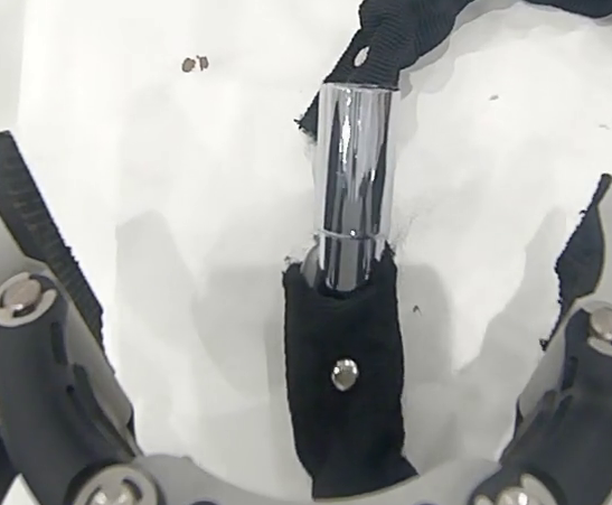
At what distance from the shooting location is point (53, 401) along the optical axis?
78mm

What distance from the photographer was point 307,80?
6.46 inches

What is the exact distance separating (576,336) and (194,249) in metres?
0.11

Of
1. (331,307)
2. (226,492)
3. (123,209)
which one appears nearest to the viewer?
(226,492)

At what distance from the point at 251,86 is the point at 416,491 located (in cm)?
13.2

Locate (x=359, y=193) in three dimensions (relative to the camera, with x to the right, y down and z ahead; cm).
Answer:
(1.2, -1.3, 12.0)

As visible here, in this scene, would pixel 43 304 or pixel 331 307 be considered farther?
pixel 331 307

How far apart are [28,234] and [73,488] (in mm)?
47

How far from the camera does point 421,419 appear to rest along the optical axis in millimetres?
147

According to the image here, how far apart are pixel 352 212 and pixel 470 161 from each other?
51mm

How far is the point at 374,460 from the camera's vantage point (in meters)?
0.13

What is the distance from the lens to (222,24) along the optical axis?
173 mm

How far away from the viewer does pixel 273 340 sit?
0.513 feet

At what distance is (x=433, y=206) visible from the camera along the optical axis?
15.2cm

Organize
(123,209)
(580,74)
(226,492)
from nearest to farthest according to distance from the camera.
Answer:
(226,492), (580,74), (123,209)

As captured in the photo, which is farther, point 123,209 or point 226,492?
point 123,209

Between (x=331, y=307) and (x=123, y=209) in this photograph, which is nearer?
(x=331, y=307)

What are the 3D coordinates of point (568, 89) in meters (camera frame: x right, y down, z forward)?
(0.077, -0.047, 0.148)

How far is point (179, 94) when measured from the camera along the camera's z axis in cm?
17.2

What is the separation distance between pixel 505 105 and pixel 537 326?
62 mm

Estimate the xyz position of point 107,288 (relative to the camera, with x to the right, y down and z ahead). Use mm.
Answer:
(-60, 11, 168)

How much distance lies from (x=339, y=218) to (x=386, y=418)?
4.8 cm

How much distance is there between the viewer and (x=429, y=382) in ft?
0.48
